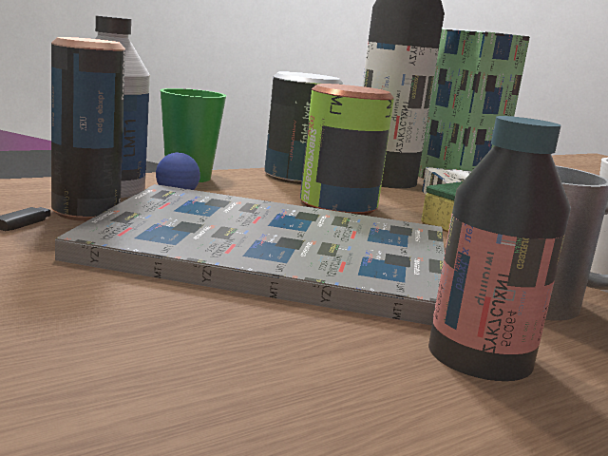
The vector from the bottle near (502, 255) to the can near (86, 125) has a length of 31.4 cm.
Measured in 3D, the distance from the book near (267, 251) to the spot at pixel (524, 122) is 18.9 cm.
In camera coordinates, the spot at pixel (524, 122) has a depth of 32.4 cm.
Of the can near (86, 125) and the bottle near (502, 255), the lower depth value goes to the bottle.
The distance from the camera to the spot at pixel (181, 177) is 58.7 cm.
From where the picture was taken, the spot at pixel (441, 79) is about 77.3 cm away.
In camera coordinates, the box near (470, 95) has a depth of 73.2 cm.
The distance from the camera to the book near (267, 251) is 44.6 cm.
